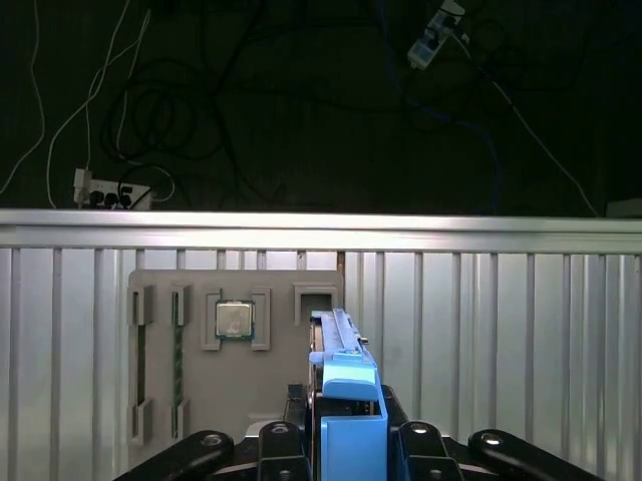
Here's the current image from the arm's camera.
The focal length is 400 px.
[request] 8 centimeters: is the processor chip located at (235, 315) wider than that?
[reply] No.
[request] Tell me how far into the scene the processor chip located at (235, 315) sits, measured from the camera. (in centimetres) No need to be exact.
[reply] 37
